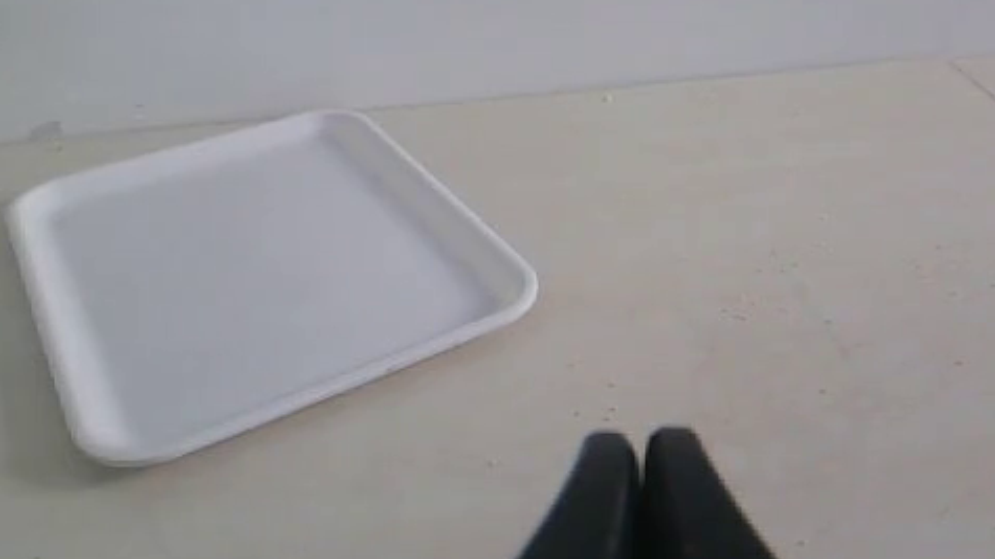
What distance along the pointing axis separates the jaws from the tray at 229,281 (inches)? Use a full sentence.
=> The gripper's remaining advance to be level with the tray at 229,281 is 14.2 in.
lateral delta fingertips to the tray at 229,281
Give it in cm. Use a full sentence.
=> Measured left/right from the fingertips, the tray at 229,281 sits 19.6 cm to the left.
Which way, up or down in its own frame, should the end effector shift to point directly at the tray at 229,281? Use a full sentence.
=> In the tool frame, pointing straight at the tray at 229,281 requires the gripper to move down.
